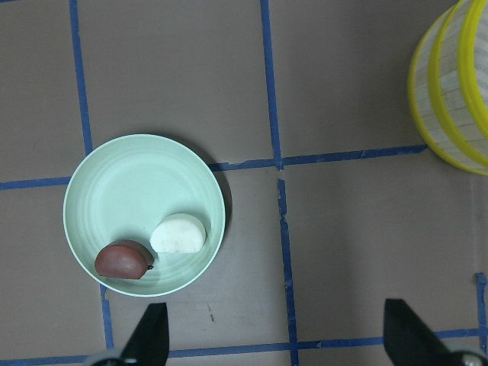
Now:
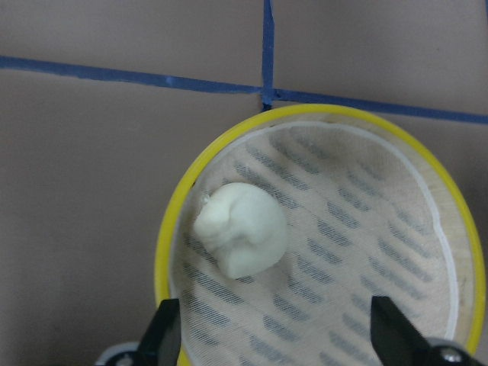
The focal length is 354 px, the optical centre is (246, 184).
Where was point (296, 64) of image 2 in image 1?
out of view
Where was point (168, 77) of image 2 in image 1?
out of view
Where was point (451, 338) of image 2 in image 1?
out of view
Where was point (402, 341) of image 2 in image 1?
on the gripper
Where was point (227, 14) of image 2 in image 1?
out of view
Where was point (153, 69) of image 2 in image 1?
out of view
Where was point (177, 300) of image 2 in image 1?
on the gripper
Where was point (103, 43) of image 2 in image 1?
out of view
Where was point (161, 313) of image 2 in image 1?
on the gripper
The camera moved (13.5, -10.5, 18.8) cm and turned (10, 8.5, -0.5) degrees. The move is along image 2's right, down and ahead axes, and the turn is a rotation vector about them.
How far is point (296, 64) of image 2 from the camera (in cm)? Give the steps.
Match in image 1: out of view, so can't triangulate
Depth ≈ 31.5 cm
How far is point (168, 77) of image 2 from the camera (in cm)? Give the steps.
Match in image 1: out of view, so can't triangulate
Depth ≈ 29.9 cm
